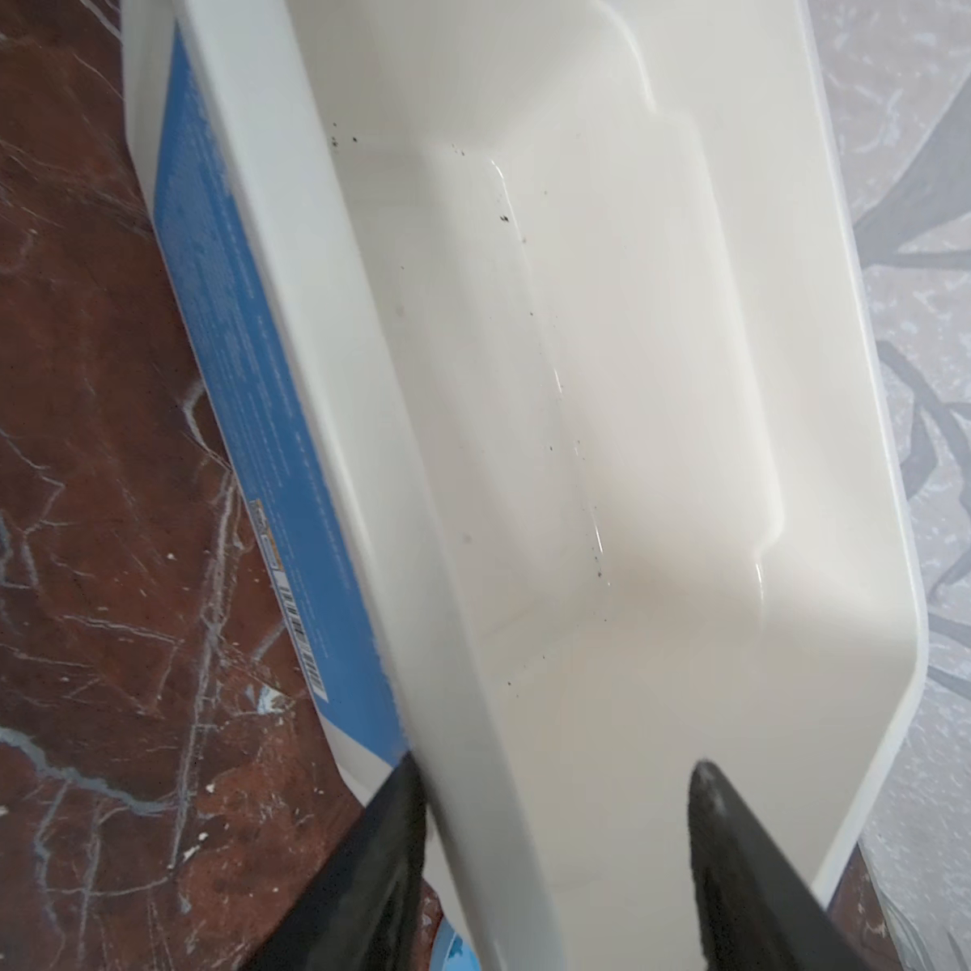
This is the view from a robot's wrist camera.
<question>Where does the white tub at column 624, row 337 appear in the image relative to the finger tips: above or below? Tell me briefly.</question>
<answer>In the image, the white tub at column 624, row 337 is above the finger tips.</answer>
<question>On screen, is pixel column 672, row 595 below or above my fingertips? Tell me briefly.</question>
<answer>In the photo, pixel column 672, row 595 is above the fingertips.</answer>
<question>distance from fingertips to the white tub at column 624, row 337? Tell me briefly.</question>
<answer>It measures 9.6 inches.</answer>
